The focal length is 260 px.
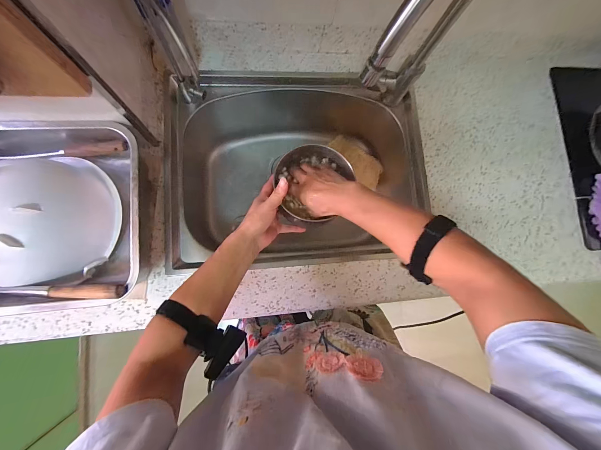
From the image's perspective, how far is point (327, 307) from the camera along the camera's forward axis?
0.529 metres

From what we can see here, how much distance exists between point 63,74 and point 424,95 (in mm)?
659

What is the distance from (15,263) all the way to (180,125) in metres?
0.366

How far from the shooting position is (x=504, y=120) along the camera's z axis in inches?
24.67

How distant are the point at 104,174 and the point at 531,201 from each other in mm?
918

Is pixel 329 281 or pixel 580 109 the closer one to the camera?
pixel 329 281

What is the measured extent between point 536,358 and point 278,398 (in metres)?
0.220

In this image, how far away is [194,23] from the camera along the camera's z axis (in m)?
0.498

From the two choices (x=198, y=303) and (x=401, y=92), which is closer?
(x=198, y=303)

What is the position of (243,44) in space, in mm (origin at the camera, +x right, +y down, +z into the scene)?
(-122, -388, 557)

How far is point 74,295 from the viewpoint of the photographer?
39.2cm

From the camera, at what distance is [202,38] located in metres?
0.527

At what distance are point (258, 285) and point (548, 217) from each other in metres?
0.684

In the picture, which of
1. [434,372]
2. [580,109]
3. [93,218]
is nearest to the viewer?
[434,372]

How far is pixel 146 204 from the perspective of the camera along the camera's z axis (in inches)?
19.90

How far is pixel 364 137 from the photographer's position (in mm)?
762

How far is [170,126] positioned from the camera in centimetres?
53.3

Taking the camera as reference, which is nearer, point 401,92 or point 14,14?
point 14,14

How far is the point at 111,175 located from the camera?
497 millimetres

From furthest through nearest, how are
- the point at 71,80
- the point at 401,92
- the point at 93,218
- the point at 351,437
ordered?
the point at 401,92
the point at 93,218
the point at 71,80
the point at 351,437

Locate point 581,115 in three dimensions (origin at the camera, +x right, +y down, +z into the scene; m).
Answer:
(0.704, -0.276, 0.654)

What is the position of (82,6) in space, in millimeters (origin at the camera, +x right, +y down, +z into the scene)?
(-289, -290, 343)

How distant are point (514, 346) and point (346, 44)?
2.068ft
